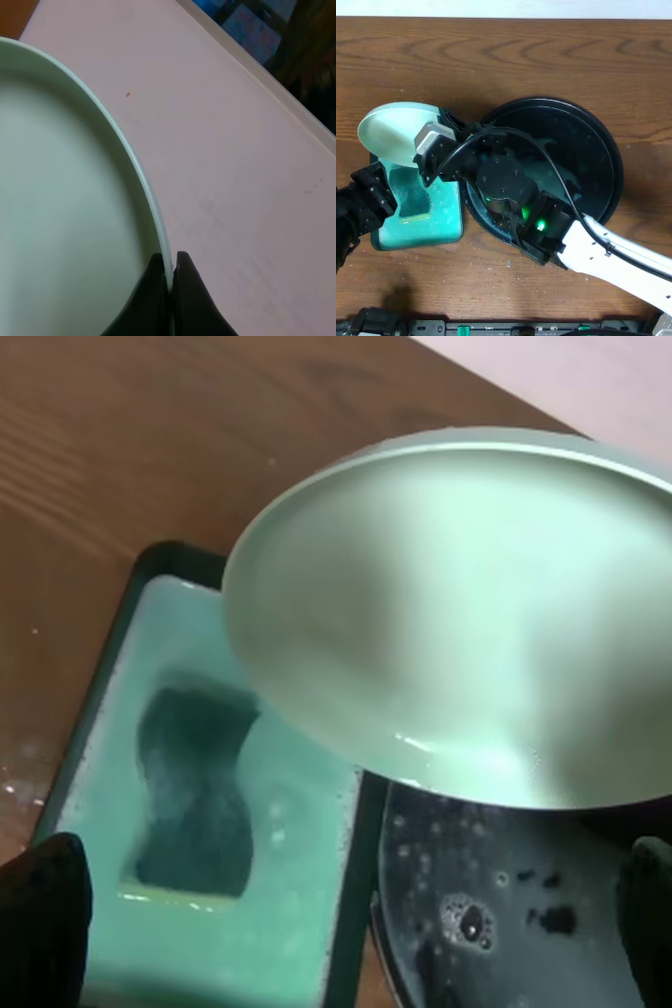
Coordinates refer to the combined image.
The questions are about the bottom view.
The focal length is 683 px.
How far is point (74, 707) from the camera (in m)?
0.408
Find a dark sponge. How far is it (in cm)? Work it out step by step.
Pixel: (197, 789)
Opposite edges: (190, 894), (200, 689)
Span in pixels = √((200 − 190)² + (894 − 689)²) = 205 px
Real span ≈ 12.3 cm
Distance from the camera = focal length × real span ÷ span in pixels = 683 × 12.3 ÷ 205 = 41.0 cm
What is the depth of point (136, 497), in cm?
47.5
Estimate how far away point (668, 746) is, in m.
0.245
